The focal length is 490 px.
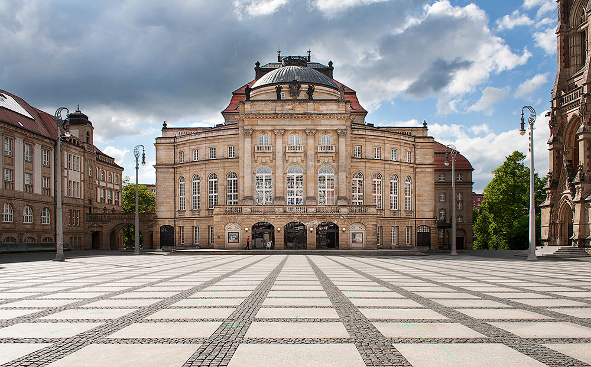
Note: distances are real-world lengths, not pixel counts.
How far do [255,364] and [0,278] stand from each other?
18.2m

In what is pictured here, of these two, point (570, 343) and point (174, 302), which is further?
point (174, 302)

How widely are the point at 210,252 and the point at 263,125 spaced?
19204 mm

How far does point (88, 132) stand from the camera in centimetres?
7719

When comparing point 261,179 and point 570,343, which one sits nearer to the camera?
point 570,343

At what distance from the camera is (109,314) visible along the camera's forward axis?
10.2m

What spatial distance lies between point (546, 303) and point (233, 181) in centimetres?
5530

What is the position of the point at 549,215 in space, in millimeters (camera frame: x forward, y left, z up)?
(52781, -27339, -3437)

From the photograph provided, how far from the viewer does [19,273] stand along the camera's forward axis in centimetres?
2356

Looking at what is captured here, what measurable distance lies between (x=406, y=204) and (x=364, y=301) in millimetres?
58876

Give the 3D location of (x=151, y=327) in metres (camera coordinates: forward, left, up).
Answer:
(8.81, 2.60, -2.58)

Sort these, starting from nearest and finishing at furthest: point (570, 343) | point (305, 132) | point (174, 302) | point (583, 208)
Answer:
point (570, 343) → point (174, 302) → point (583, 208) → point (305, 132)

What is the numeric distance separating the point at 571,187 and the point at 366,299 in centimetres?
4529

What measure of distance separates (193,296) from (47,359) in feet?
21.0

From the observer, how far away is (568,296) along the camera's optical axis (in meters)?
13.9

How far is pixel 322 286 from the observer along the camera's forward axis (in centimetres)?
1614

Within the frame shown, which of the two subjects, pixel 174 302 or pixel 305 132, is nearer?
pixel 174 302

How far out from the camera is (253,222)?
55.9m

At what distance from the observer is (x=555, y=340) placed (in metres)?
7.94

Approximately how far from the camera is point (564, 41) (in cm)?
5466

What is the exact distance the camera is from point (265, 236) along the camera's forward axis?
5644 centimetres

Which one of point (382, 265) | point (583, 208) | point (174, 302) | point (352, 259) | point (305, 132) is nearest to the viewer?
point (174, 302)

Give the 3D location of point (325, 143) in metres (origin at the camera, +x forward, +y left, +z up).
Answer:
(62.78, -3.82, 5.15)
